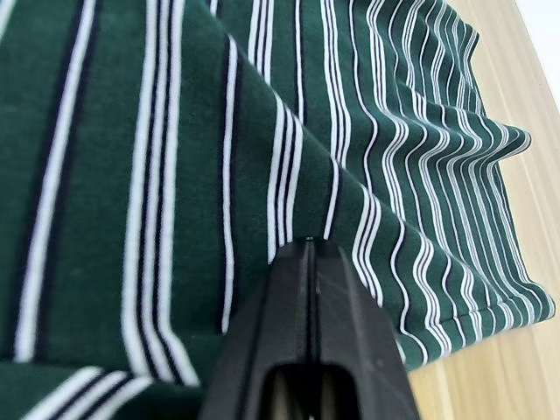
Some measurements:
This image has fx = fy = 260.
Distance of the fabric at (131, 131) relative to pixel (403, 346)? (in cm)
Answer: 13.3
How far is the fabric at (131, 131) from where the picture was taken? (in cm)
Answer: 8.0
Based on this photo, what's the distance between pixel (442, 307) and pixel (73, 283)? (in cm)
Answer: 15.9
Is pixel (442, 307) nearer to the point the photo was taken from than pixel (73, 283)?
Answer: No
